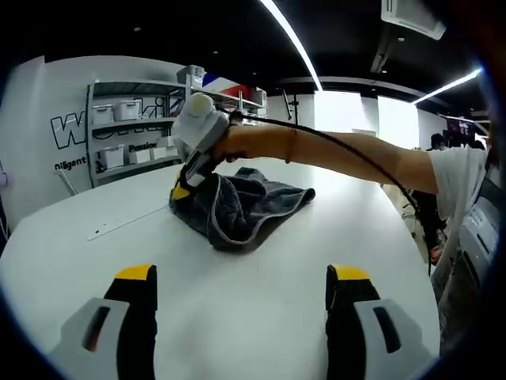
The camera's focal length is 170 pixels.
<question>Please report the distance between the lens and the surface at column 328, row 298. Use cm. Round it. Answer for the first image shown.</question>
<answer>8</answer>
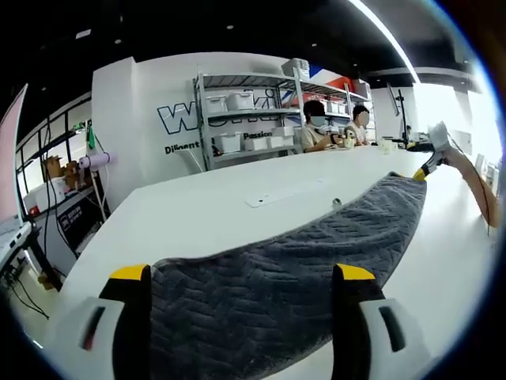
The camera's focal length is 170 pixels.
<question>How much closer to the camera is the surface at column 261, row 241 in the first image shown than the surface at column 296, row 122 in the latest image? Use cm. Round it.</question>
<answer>306</answer>
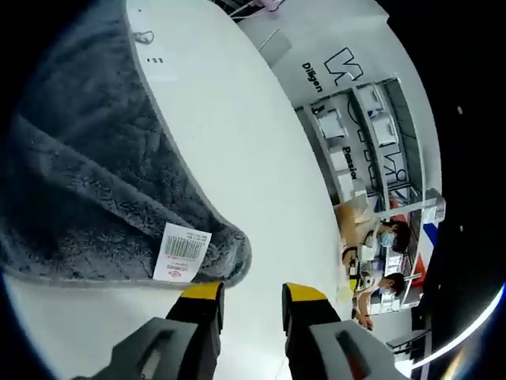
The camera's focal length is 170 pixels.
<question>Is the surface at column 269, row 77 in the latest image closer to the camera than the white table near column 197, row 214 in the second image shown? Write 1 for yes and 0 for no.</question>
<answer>0</answer>
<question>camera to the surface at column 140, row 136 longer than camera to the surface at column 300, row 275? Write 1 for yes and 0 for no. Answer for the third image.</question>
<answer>0</answer>
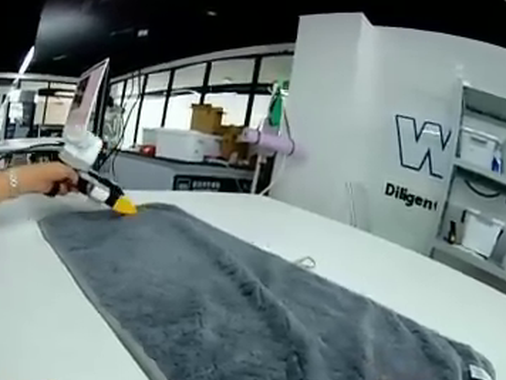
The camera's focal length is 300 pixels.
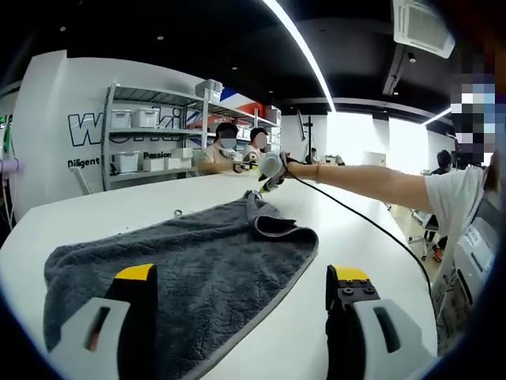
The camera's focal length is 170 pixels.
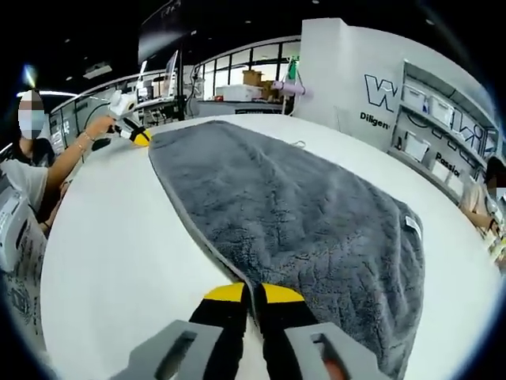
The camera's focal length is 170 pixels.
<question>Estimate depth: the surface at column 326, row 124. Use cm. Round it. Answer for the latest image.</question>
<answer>240</answer>
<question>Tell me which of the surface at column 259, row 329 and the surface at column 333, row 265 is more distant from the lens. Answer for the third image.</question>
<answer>surface at column 333, row 265</answer>
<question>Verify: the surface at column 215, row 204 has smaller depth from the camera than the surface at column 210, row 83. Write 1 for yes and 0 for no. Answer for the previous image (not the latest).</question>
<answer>1</answer>
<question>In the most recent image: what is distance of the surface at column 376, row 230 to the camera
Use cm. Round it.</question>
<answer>18</answer>
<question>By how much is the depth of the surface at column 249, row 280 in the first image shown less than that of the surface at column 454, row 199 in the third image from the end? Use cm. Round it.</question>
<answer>212</answer>
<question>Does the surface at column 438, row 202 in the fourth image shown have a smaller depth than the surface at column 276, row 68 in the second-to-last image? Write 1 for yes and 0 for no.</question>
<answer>1</answer>
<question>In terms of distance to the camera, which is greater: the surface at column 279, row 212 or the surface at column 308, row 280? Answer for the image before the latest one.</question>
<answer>surface at column 279, row 212</answer>
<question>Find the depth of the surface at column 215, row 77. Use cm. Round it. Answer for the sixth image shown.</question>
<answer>426</answer>
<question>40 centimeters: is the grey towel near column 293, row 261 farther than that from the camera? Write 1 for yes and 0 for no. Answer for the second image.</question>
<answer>0</answer>
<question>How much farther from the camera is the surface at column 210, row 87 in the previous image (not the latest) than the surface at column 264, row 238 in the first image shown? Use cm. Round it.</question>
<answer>234</answer>
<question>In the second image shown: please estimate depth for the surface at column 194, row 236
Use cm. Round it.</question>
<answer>29</answer>
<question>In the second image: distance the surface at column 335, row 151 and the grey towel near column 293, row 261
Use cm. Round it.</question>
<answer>123</answer>
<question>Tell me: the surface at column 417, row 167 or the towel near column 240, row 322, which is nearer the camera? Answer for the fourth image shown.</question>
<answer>towel near column 240, row 322</answer>
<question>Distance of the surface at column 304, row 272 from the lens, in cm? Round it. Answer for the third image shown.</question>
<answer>31</answer>
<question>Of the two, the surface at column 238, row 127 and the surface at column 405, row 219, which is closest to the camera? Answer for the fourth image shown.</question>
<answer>surface at column 405, row 219</answer>
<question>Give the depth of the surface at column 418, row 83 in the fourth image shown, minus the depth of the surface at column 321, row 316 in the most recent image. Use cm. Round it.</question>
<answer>248</answer>
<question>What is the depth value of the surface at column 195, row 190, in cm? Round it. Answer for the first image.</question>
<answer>32</answer>
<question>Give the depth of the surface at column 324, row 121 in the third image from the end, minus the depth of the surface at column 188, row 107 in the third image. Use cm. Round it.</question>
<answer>283</answer>
